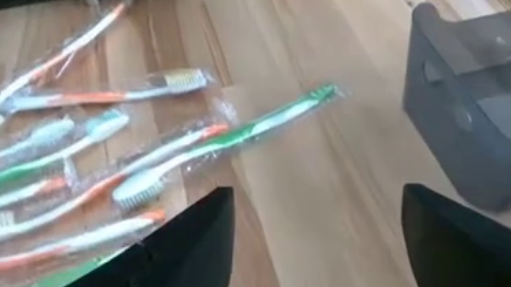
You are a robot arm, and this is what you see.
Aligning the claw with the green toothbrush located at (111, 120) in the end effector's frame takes 14.3 cm left and 6.2 cm down.
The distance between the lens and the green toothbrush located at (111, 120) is 34.9 cm.
